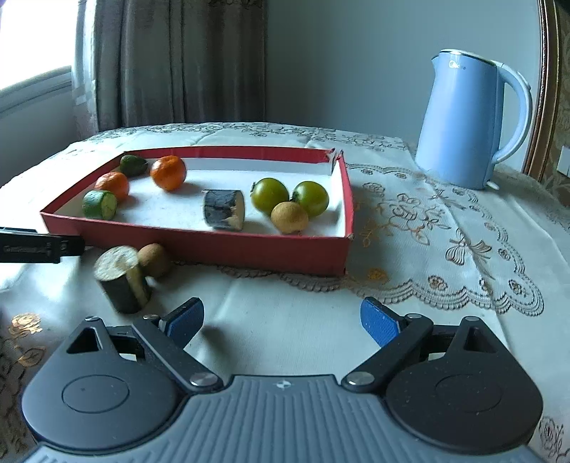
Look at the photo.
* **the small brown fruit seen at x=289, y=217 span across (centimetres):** 3
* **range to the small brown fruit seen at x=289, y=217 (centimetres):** 22
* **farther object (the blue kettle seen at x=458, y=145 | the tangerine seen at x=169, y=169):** blue kettle
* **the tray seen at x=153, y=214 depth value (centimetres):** 25
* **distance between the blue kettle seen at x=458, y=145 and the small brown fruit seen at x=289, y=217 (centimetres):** 33
